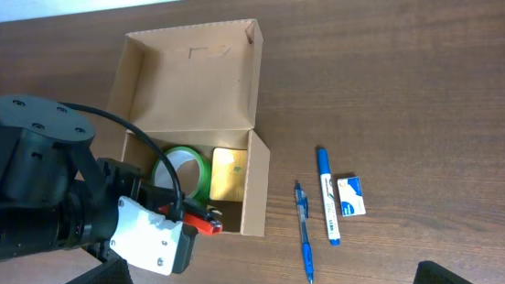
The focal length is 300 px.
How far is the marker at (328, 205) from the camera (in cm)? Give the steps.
True span ~ 13.9 cm
Edge pixels: (320, 148), (335, 244)
Span in the image = sqrt((335 - 320)**2 + (244 - 148)**2) = 97 px
Depth = focal length * true span / span in the image = 300 * 13.9 / 97 = 43.0 cm
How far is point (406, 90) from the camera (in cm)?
45.3
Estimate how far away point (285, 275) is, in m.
0.429
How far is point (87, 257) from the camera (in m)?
0.507
